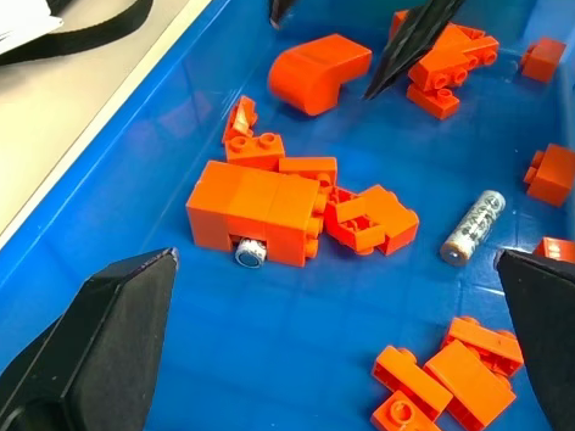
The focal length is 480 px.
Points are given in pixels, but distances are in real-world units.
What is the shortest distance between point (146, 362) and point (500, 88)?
30.3cm

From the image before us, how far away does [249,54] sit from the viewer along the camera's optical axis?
313 millimetres

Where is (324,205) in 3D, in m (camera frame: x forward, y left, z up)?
(0.217, -0.017, 0.004)

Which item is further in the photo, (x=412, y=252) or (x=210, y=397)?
(x=412, y=252)

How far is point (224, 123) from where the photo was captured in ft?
0.95

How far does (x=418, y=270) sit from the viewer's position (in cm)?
22.0

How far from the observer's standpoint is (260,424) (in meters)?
0.18

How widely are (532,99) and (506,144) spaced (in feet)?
0.17

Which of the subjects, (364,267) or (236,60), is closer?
(364,267)

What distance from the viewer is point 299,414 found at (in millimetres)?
178

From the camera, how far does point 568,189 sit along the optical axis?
0.24 meters

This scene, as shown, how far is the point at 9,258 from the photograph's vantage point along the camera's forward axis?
0.518 ft

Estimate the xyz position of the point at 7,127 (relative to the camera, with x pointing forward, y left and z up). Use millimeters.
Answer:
(292, 166, 52)

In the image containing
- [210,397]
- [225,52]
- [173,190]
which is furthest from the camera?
[225,52]

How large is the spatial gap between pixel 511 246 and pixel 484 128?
0.09 metres

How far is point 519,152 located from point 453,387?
160mm

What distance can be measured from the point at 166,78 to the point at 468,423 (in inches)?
7.55

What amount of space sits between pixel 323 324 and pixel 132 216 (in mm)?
97

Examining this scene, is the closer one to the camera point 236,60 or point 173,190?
point 173,190

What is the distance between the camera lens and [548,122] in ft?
0.96

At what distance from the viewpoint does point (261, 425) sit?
0.577 feet

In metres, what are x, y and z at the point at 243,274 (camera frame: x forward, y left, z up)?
(0.219, 0.020, -0.027)

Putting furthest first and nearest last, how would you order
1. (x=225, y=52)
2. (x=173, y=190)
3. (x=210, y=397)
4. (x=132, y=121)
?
(x=225, y=52) → (x=173, y=190) → (x=132, y=121) → (x=210, y=397)
